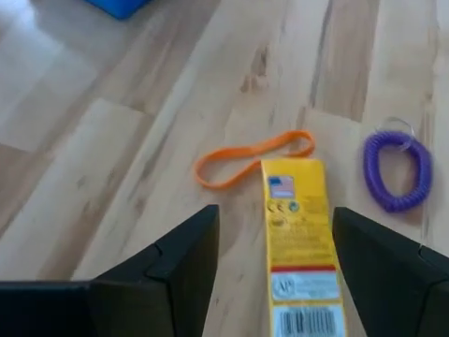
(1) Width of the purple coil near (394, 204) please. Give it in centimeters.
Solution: about 4.3 centimeters
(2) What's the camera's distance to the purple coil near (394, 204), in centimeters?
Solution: about 17.6 centimeters
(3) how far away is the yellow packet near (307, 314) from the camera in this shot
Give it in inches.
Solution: about 5.6 inches
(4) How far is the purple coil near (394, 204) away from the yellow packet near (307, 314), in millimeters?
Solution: about 82 millimeters
